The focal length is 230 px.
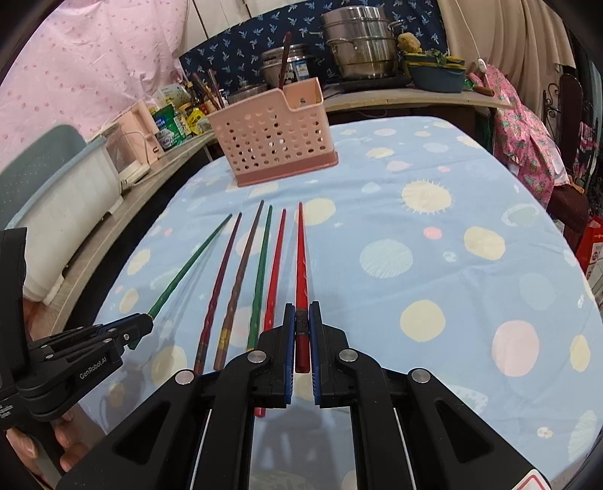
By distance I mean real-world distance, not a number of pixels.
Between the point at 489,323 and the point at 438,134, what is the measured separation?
1.287 feet

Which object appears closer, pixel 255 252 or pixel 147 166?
pixel 255 252

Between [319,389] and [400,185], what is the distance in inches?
10.73

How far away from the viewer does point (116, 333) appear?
12.4 cm

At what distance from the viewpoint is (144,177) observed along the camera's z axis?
56.0 cm

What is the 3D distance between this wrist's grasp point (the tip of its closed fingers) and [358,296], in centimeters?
7.3

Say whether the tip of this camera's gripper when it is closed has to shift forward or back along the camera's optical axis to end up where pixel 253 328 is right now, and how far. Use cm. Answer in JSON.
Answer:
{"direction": "forward", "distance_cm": 6.3}

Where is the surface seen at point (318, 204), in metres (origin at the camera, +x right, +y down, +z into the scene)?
(0.020, -0.062, 0.293)

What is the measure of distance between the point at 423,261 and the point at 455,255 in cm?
3.3

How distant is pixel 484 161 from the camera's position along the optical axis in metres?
0.267

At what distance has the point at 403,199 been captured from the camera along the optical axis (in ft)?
0.829

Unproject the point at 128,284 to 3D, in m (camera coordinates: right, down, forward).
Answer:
(-0.288, 0.051, 0.305)

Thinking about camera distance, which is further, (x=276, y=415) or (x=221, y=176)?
(x=221, y=176)

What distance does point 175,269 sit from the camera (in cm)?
28.9

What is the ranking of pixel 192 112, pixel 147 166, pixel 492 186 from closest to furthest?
pixel 492 186 < pixel 147 166 < pixel 192 112

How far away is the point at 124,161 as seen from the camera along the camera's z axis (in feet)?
2.019

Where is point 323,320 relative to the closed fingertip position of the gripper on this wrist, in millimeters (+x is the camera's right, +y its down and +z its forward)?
(15, 17, 53)

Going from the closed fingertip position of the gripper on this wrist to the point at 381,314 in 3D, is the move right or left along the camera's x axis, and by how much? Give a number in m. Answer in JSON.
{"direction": "right", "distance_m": 0.059}

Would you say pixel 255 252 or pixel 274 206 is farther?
pixel 274 206

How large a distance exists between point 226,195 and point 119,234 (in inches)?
9.23

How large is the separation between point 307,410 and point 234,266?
0.571ft

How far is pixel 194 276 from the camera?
268 mm

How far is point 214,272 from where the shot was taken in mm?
260

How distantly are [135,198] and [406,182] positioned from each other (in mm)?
542

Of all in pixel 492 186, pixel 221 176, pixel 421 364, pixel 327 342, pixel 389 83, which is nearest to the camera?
pixel 327 342

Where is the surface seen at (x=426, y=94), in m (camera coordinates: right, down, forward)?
(0.408, -0.529, 0.562)

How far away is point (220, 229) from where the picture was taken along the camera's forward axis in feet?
1.049
